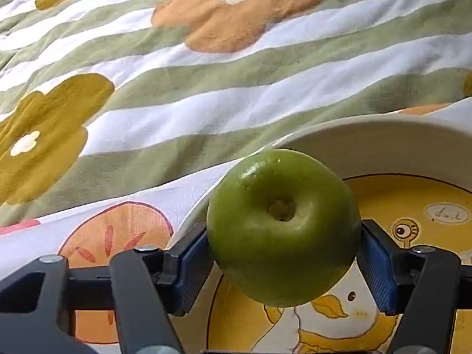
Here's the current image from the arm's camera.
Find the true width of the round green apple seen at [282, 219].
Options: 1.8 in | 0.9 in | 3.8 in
1.8 in
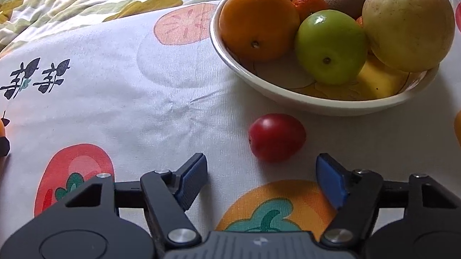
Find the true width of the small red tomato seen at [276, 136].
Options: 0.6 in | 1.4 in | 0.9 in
1.4 in
